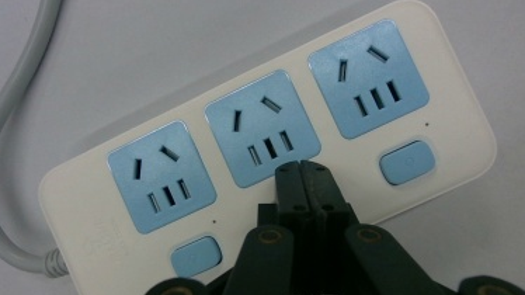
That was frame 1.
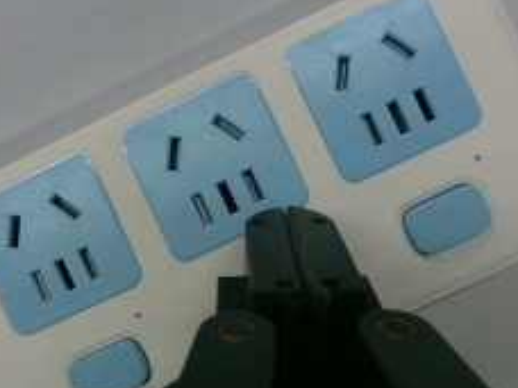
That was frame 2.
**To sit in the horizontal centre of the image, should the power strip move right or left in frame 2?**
left

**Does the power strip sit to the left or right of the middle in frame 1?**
right

